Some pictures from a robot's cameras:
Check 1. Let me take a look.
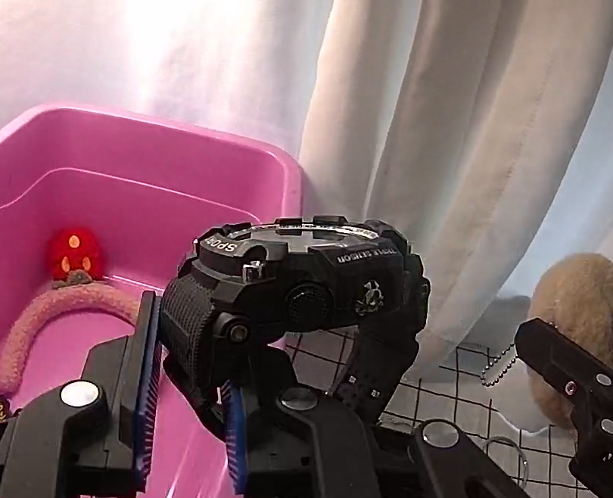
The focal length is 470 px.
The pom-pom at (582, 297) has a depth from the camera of 16.5 centimeters.
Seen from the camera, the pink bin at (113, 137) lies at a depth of 38.4 centimeters.
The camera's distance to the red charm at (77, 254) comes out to 42.4 centimeters.
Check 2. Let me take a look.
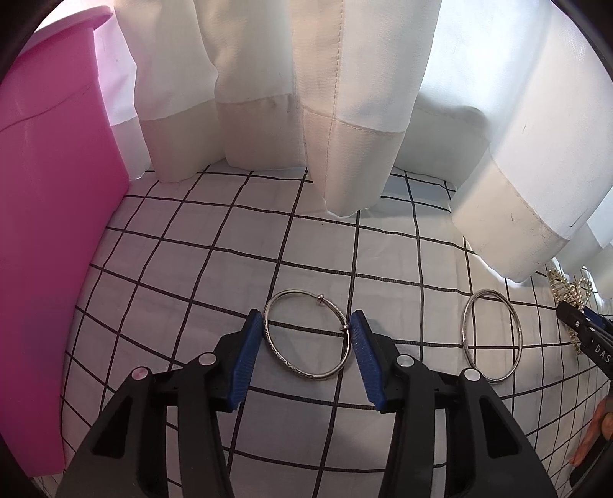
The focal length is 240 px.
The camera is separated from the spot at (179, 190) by 18.1 centimeters.
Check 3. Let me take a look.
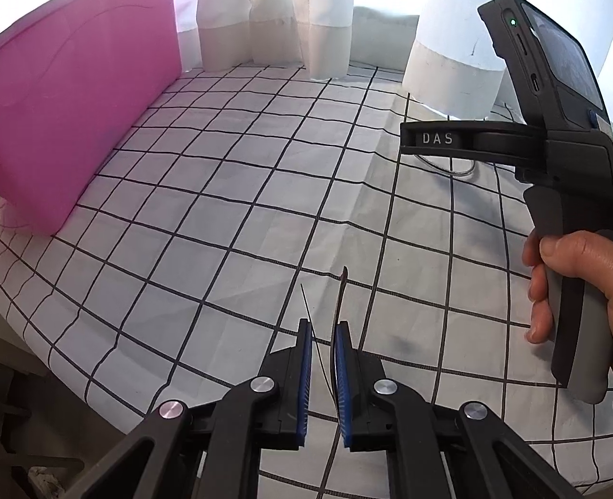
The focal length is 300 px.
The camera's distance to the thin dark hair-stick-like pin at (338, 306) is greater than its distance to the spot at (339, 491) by 5.5 centimeters.
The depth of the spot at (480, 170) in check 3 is 22.7 centimeters.
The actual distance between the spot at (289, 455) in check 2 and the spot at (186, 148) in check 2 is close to 22.9 centimeters.
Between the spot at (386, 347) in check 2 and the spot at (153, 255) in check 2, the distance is 16.0 centimeters.
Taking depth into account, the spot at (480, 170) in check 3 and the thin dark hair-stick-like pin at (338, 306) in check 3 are 18.6 centimeters apart.
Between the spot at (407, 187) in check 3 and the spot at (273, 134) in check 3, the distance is 12.7 centimeters.
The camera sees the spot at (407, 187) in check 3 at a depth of 21.3 centimeters.
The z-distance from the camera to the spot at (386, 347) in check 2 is 8.3 centimeters.
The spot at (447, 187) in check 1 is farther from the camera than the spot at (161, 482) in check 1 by 5.1 centimeters.
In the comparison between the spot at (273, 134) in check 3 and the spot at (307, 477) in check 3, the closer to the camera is the spot at (307, 477) in check 3.
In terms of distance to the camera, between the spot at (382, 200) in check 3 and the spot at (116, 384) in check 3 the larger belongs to the spot at (382, 200) in check 3.
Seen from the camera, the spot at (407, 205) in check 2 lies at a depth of 18.1 centimeters.
